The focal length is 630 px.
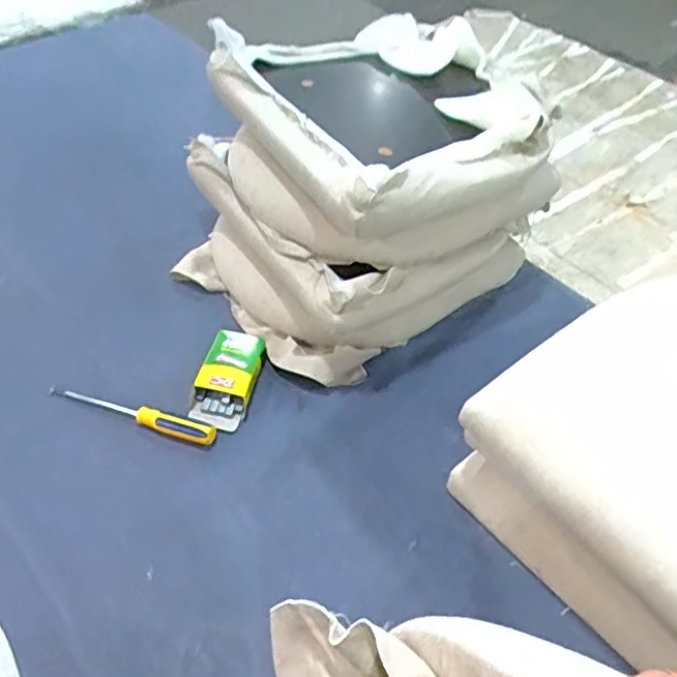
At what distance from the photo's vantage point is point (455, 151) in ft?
2.844

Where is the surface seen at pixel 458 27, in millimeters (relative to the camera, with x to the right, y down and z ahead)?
(205, -533, 1079)

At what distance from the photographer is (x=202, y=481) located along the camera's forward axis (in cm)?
82.5

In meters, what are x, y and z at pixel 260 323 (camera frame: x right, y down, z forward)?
(-0.125, -0.024, 1.008)

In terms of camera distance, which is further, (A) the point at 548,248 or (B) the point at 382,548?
(A) the point at 548,248

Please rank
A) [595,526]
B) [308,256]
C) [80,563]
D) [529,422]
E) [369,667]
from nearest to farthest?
1. [369,667]
2. [595,526]
3. [529,422]
4. [80,563]
5. [308,256]

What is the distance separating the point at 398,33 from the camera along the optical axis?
1072 millimetres

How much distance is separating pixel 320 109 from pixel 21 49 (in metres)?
1.000

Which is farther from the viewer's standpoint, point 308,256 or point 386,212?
point 308,256

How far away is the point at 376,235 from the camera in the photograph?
2.716ft

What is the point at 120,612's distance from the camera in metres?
0.746

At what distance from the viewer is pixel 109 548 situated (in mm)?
776

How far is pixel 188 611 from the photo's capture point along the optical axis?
2.447 ft

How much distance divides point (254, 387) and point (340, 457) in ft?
0.542

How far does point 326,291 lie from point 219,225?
0.337 meters

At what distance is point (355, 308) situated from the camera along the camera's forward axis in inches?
33.15

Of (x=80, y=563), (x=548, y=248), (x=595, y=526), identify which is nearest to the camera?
(x=595, y=526)

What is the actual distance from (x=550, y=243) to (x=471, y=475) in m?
1.742

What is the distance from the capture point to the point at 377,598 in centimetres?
74.9

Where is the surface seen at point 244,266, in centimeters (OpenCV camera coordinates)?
(-15.8, -12.2, 106.3)

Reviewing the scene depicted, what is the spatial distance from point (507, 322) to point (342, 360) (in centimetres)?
29.4

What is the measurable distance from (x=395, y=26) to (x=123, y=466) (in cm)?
82.9

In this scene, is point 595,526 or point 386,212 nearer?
point 595,526
